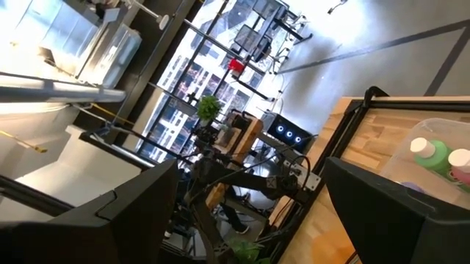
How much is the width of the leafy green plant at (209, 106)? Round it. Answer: 0.19 m
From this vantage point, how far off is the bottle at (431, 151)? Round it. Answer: 0.38 m
